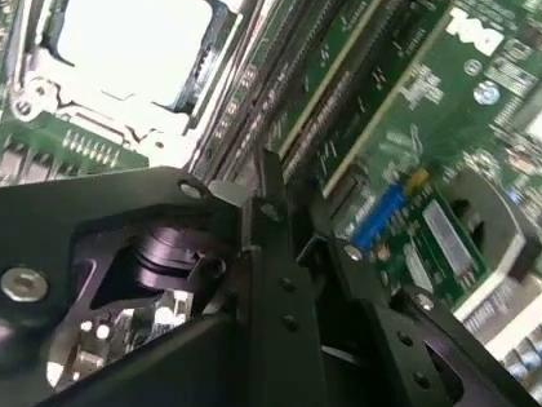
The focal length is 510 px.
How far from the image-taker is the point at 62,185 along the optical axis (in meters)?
0.095

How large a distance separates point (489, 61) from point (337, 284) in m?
0.114

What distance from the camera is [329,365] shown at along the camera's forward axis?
94mm

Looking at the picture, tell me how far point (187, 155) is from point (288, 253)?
9.7cm

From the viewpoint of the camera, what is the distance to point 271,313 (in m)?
0.086

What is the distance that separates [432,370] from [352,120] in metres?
0.100

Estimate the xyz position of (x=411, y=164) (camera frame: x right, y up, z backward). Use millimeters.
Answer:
(55, 15, -203)

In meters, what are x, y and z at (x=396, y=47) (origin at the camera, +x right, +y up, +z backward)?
(0.039, 0.049, -0.163)

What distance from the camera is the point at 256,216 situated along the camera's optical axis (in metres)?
0.122

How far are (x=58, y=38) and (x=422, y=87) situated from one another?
12.8 cm

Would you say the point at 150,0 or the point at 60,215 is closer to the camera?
the point at 60,215

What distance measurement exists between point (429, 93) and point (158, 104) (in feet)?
0.322

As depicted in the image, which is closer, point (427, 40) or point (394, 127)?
point (427, 40)

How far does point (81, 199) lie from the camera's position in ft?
0.310

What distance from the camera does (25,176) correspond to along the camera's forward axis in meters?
0.200

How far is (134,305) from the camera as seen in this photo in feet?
0.354

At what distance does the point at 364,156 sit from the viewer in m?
0.202

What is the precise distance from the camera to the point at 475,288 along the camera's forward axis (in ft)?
0.482

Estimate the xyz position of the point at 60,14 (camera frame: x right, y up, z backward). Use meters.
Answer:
(-0.070, 0.062, -0.165)

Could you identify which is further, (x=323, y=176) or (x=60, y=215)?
(x=323, y=176)

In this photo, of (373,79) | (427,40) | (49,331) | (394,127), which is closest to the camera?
(49,331)

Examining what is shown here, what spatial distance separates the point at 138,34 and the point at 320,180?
0.079 meters

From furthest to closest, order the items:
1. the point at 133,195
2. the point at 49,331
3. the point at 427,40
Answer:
the point at 427,40 > the point at 133,195 > the point at 49,331
